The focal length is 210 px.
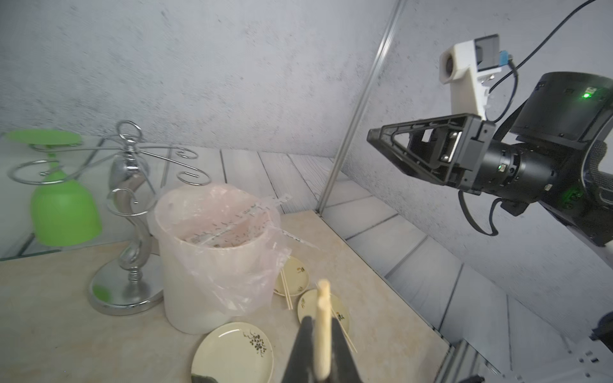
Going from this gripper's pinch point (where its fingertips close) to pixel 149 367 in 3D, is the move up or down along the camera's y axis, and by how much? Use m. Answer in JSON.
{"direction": "down", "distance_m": 0.218}

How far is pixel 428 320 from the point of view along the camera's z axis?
739mm

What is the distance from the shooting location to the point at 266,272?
0.366 metres

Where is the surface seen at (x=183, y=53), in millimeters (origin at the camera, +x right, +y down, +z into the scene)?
(-273, -293, 446)

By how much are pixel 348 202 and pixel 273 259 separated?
1.890 ft

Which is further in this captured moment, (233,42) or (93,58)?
(233,42)

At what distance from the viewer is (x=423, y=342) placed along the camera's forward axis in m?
0.637

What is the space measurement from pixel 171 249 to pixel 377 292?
639 millimetres

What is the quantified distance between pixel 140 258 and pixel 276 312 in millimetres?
320

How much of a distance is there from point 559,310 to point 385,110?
717 mm

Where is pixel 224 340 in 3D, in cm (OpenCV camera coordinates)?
(-18.5, 26.7, 44.3)

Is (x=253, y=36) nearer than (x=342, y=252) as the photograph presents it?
Yes

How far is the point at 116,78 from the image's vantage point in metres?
0.408

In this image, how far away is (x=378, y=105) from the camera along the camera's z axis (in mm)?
805

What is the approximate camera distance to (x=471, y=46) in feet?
0.700

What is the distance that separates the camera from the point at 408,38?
0.703 meters

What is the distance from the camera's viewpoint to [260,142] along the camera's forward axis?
679mm

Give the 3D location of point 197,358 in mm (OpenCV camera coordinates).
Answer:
(-218, 272, 399)

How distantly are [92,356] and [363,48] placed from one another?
0.971 meters

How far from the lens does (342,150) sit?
0.905m

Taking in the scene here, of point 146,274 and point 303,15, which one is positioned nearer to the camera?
point 146,274

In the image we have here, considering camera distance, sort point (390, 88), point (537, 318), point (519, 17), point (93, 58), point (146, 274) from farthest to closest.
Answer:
point (390, 88)
point (537, 318)
point (519, 17)
point (146, 274)
point (93, 58)

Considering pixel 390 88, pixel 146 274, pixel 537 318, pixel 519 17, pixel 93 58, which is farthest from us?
pixel 390 88

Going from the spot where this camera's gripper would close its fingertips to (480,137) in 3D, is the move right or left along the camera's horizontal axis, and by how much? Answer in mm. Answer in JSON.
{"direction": "right", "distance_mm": 157}

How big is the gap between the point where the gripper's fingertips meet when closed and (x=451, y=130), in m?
0.208

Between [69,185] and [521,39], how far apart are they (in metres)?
0.994

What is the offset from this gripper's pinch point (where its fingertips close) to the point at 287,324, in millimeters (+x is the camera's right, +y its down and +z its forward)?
(-65, 229, 431)
